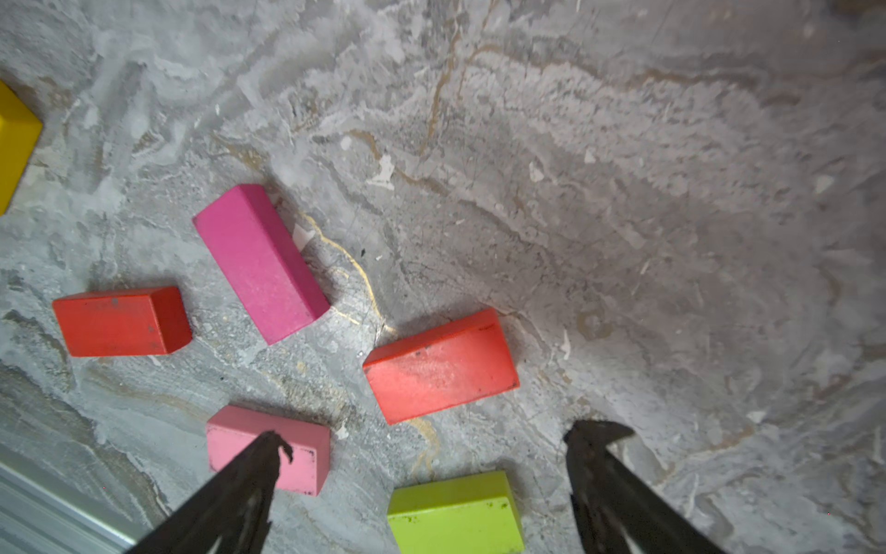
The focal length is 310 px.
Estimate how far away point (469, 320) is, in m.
0.13
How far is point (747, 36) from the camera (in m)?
0.10
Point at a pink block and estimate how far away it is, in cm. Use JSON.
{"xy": [244, 233], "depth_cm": 12.5}
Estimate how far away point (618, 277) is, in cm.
12.3
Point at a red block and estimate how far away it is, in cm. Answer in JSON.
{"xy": [444, 368], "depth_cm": 12.7}
